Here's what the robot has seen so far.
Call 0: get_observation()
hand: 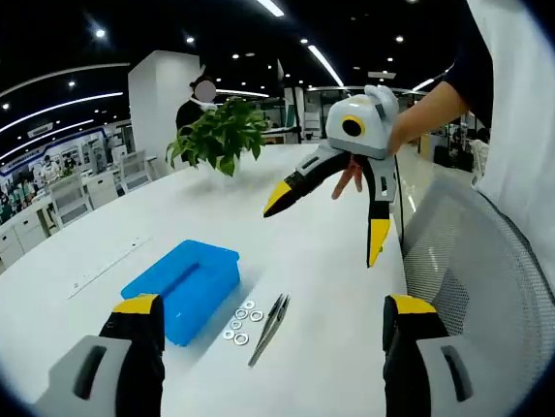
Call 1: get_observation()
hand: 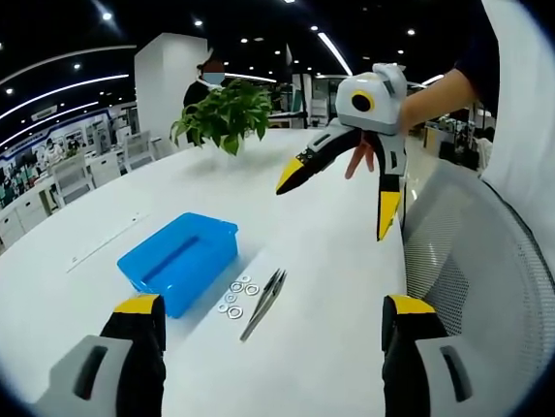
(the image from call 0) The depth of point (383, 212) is 20 cm.
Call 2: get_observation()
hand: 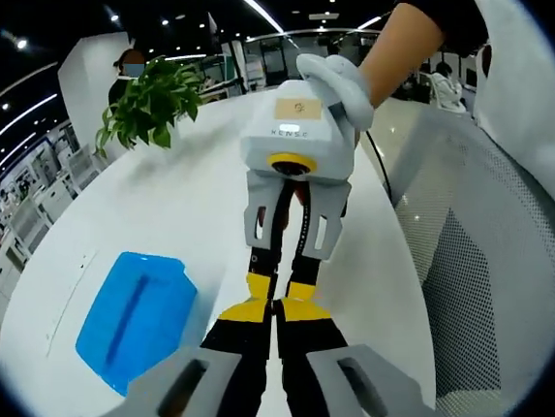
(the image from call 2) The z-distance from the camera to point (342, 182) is 15 cm.
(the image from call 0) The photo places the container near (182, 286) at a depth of 30 cm.
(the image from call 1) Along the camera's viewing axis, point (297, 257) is 31 cm out.
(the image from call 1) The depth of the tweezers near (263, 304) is 24 cm.
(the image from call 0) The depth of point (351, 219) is 47 cm.
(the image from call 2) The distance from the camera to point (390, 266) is 21 cm.
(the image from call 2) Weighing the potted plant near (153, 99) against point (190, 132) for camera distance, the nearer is the potted plant near (153, 99).
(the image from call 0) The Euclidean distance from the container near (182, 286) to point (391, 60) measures 580 cm.
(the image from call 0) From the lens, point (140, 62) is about 227 cm away.
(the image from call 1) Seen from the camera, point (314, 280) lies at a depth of 27 cm.
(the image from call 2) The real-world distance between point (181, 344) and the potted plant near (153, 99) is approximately 56 cm.
